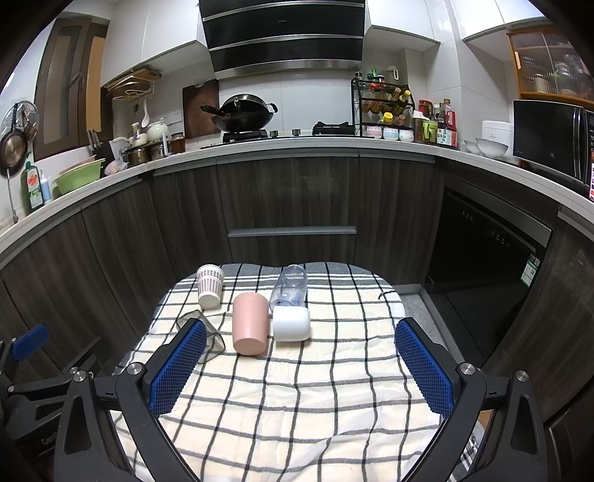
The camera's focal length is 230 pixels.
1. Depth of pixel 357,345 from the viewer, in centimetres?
~39 cm
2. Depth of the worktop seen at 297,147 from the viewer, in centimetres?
~82 cm
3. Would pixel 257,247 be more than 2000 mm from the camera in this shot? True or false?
False
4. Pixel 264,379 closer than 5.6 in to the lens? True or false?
False
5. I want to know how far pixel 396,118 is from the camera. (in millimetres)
~1028 mm
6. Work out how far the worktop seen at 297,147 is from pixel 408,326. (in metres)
~0.85 m
